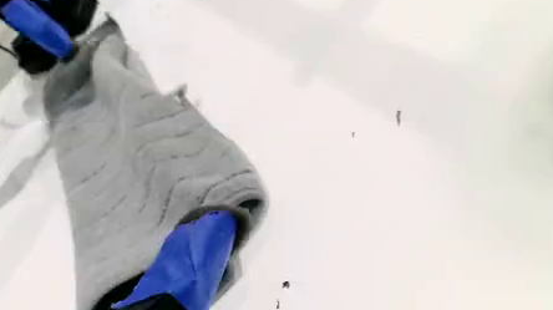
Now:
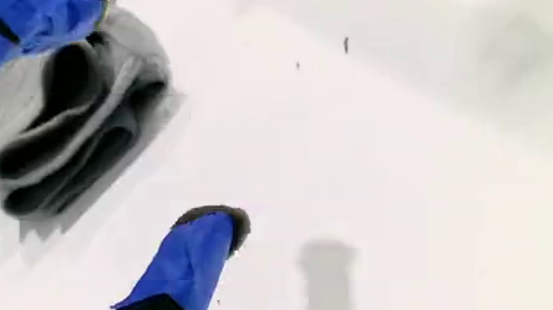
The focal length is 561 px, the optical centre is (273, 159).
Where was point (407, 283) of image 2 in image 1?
out of view
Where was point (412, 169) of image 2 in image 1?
[463, 236]
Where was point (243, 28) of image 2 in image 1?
[301, 97]
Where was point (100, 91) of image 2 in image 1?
moved
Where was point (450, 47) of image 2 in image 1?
[496, 127]
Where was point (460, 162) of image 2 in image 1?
[507, 231]
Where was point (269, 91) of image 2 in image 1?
[326, 157]
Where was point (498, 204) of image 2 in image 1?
[544, 272]
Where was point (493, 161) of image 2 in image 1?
[539, 232]
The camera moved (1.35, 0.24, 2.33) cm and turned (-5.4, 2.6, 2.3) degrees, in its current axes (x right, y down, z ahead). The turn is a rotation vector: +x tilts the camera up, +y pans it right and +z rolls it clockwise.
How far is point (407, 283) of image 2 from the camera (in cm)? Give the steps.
Match in image 1: out of view, so can't triangulate
Estimated depth ~ 15.8 cm
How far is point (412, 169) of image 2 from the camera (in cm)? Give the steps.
Match in image 1: (463, 236)
Lens distortion: small
With the camera's turn undone = (463, 236) rotated by (5.4, -2.6, -2.3) degrees = (435, 175)
Disparity in x = 435 - 412 = 23 px
Pixels from centre = 435 - 273 = 162 px
Depth = (focal length * move right - pixels from centre * move ahead) / disparity = (561 * 1.35 - 162 * 2.33) / 23 = (757.35 - 377.46) / 23 = 379.89 / 23 = 16.5 cm
